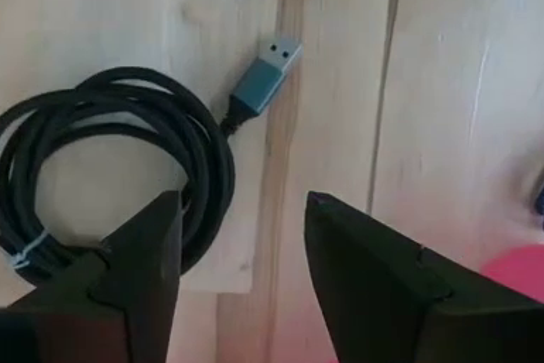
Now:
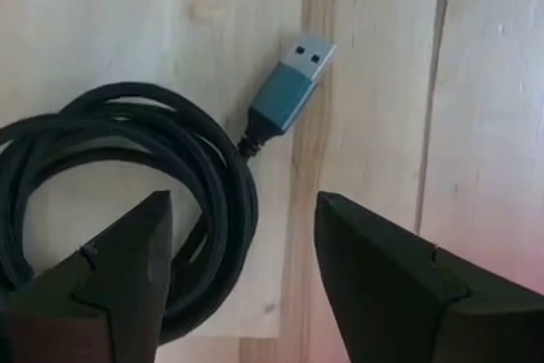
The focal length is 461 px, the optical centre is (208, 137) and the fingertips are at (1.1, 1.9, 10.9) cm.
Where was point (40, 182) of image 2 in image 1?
[54, 150]
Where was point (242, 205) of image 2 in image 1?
[221, 174]
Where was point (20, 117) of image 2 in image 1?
[41, 92]
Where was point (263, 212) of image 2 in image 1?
[239, 181]
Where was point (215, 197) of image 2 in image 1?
[200, 167]
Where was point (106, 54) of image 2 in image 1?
[111, 44]
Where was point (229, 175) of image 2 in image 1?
[212, 150]
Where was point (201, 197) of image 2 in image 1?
[188, 167]
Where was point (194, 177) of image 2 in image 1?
[184, 151]
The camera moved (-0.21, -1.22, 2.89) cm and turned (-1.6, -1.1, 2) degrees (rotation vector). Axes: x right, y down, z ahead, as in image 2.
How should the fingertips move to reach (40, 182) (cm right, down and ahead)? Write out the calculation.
Same point in image 1: (54, 150)
Lens distortion: small
With the camera's turn undone = (54, 150) rotated by (1.6, 1.1, -2) degrees = (64, 142)
Parallax in y = 142 − 182 = -40 px
Pixels from centre = 142 − 137 = 5 px
Depth = (focal length × move down − pixels from centre × move ahead) ÷ parallax = (461 × (-1.22) − 5 × 2.89) ÷ (-40) = (-562.42 − 14.45) ÷ (-40) = -576.87 ÷ (-40) = 14.4 cm
Right of the camera = (x − centre x) × depth ÷ focal length = (40 − 208) × 14.4 ÷ 461 = -5.2 cm
Down from the camera = (y − centre y) × depth ÷ focal length = (182 − 137) × 14.4 ÷ 461 = 1.4 cm
From the fingertips = (right, down, depth) − fingertips = (-5.2, 1.4, 14.4) − (1.1, 1.9, 10.9) = (-6.3, -0.5, 3.5) cm
Between the fingers? no
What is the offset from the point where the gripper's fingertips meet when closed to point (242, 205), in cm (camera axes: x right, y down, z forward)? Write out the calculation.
Same point in image 1: (221, 174)
Lens distortion: small
With the camera's turn undone = (221, 174) rotated by (1.6, 1.1, -2) degrees = (231, 160)
Parallax in y = 160 − 205 = -45 px
Pixels from centre = 160 − 137 = 23 px
Depth = (focal length × move down − pixels from centre × move ahead) ÷ parallax = (461 × (-1.22) − 23 × 2.89) ÷ (-45) = (-562.42 − 66.47) ÷ (-45) = -628.89 ÷ (-45) = 14.0 cm
Right of the camera = (x − centre x) × depth ÷ focal length = (242 − 208) × 14.0 ÷ 461 = 1.0 cm
Down from the camera = (y − centre y) × depth ÷ focal length = (205 − 137) × 14.0 ÷ 461 = 2.1 cm
From the fingertips = (right, down, depth) − fingertips = (1.0, 2.1, 14.0) − (1.1, 1.9, 10.9) = (-0.1, 0.2, 3.1) cm
Between the fingers? no
